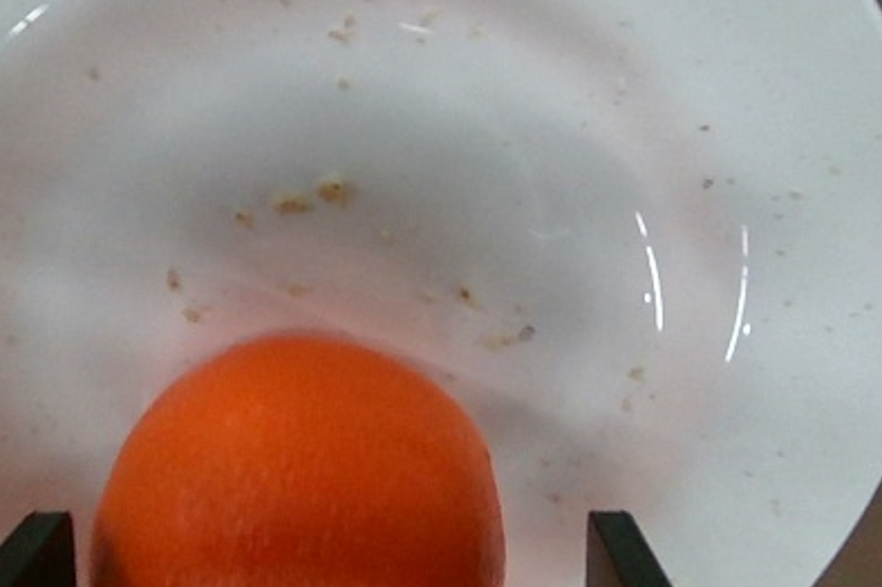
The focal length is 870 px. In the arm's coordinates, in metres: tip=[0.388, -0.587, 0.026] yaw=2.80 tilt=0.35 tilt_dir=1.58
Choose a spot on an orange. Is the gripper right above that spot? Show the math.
Orange: at (298, 532)
Where the gripper would land: (333, 530)
Gap right in the image ~ -0.006 m
Gap up in the image ~ 0.024 m
Image right, in the arm's axes = (cos(yaw), sin(yaw)) = (cos(2.80), sin(2.80)) = (-0.942, 0.335)
Image up, in the arm's axes = (-sin(yaw), cos(yaw)) = (-0.335, -0.942)
Move = gap right * image right + gap up * image up = -0.006 * (-0.942, 0.335) + 0.024 * (-0.335, -0.942) = (-0.002, -0.025) m
New position = tip + move = (0.388, -0.587) + (-0.002, -0.025) = (0.386, -0.612) m
Distance to move = sqrt((-0.002)**2 + (-0.025)**2) = 0.025 m
Lined up (within 0.02 m)? 0.025 >= 0.02, so no
